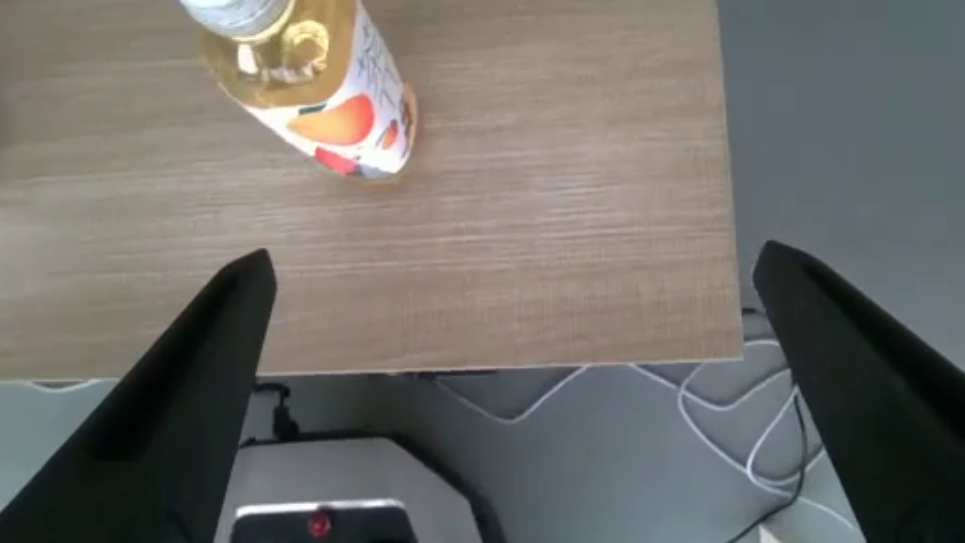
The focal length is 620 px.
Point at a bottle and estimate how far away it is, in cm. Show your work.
Position in the image: (297, 55)
Edges: (231, 96), (368, 18)
Apparent size = sqrt((368 - 231)^2 + (96 - 18)^2) = 158 px
Actual size ≈ 6.5 cm
Distance = focal length * actual size / apparent size = 620 * 6.5 / 158 = 25.5 cm
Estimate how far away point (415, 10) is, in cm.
38.9
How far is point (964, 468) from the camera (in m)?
0.07
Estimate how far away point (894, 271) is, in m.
1.04
